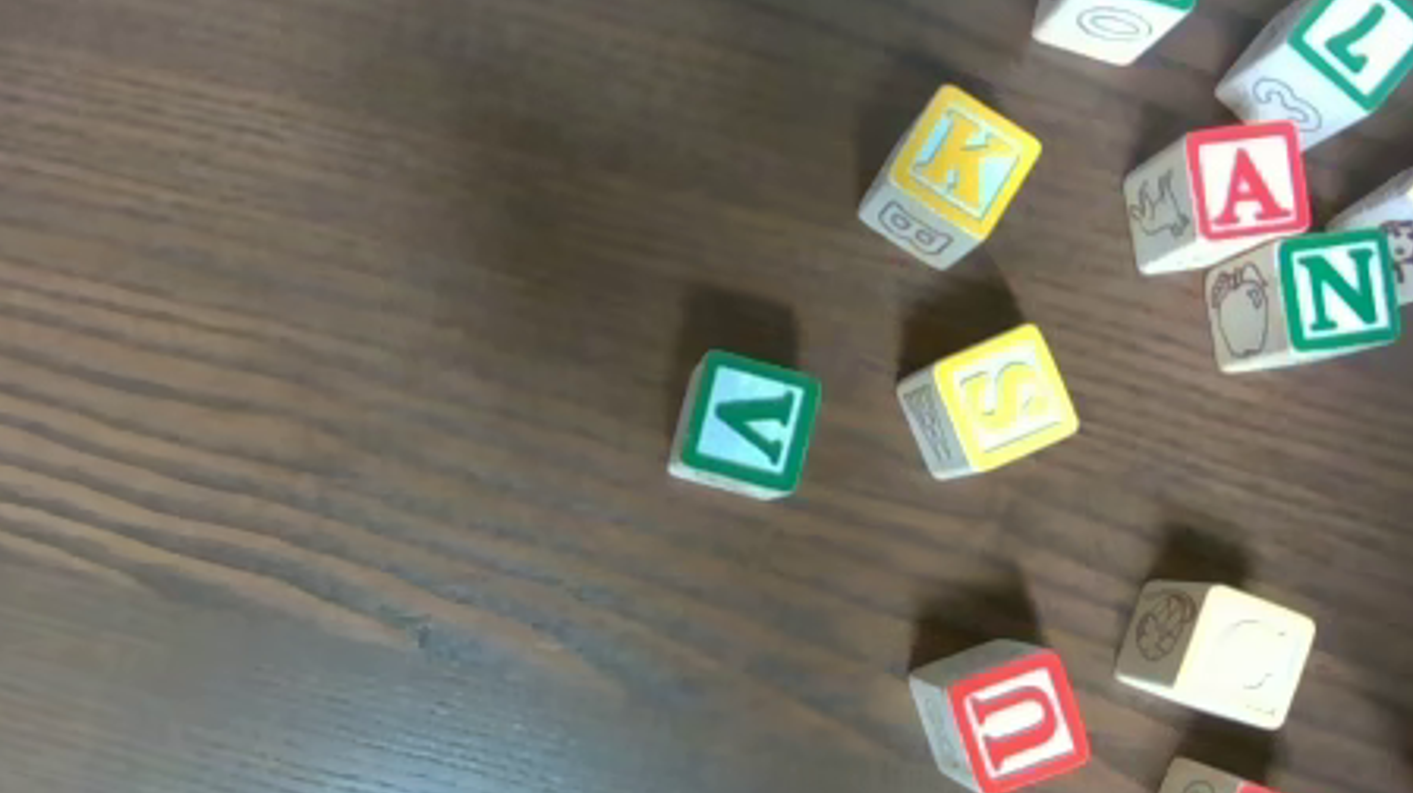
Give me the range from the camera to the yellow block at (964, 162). 26 cm.
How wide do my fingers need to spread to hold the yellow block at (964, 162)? 3 cm.
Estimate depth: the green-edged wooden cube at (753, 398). 26 cm.
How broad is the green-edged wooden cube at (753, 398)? 3 cm.
